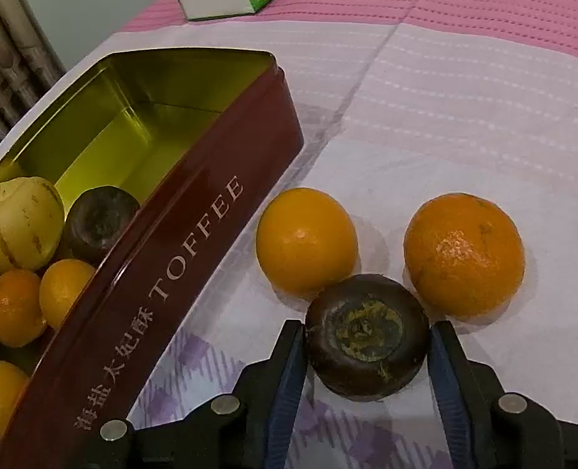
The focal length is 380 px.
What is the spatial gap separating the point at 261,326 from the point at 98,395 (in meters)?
0.07

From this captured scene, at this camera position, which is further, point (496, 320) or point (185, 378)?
point (185, 378)

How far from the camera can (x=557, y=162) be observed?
0.14m

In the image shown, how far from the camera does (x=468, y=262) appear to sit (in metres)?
0.10

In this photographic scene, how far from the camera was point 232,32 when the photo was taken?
31.2 cm

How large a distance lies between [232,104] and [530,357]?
143 millimetres

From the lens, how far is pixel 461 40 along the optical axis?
216mm

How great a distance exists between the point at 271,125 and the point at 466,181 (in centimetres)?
8.9

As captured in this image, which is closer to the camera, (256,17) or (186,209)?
(186,209)

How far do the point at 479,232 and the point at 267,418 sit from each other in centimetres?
7.8

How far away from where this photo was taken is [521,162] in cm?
14.9

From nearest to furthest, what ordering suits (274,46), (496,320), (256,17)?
1. (496,320)
2. (274,46)
3. (256,17)

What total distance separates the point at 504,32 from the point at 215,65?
0.20m

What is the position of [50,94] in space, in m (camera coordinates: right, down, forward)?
(-0.302, -0.165, 0.383)

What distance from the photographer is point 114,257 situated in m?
0.12

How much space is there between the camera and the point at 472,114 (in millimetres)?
174

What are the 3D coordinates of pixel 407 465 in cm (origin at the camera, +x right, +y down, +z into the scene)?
(3.3, 7.2, 9.9)

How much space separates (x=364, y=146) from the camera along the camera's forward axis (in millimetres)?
179

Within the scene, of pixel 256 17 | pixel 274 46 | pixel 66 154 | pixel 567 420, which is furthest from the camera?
pixel 256 17

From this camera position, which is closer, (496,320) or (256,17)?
(496,320)

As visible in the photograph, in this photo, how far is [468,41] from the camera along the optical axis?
0.21m

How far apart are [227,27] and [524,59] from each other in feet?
0.85

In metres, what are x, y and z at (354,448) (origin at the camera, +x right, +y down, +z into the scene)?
(0.018, 0.068, 0.107)
